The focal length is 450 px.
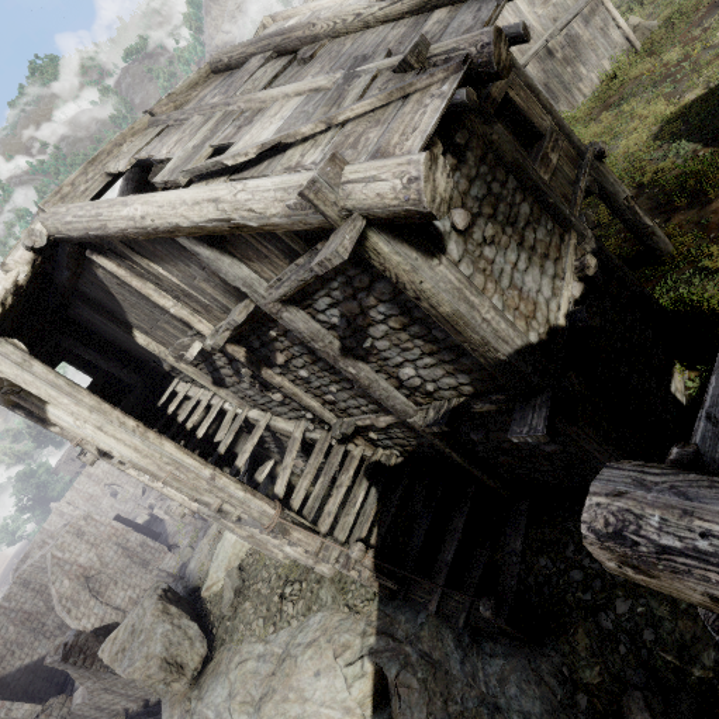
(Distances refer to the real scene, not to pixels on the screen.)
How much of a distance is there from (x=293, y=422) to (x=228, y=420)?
1.56 metres

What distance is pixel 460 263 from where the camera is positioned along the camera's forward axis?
4882 mm

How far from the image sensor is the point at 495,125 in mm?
5625

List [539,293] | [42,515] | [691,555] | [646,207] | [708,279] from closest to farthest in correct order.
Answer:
[691,555]
[539,293]
[708,279]
[646,207]
[42,515]

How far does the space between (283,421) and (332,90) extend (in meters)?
6.96

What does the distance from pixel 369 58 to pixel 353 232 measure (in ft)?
11.3

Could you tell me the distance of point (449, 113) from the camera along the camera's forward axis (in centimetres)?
472

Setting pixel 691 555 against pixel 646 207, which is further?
pixel 646 207

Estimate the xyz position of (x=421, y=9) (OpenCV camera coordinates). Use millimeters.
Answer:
(953, -5407, 6549)

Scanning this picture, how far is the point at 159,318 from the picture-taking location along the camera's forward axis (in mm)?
8769

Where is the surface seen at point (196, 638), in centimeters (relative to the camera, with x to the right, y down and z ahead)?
(-459, 785, 1369)

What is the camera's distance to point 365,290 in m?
5.27

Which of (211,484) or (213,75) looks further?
(213,75)

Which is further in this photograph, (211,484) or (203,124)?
(211,484)

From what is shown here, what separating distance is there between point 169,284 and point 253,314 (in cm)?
176

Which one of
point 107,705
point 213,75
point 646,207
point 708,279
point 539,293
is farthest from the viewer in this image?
point 107,705

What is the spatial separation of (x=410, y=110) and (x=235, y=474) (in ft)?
26.0

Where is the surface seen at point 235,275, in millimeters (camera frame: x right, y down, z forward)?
(-1637, -1148, 6066)

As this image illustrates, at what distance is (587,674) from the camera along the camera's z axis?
6137 millimetres

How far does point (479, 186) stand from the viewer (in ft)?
17.8

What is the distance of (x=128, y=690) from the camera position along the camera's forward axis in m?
24.4

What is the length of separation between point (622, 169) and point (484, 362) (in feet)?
32.4

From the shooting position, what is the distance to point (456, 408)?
6242 millimetres
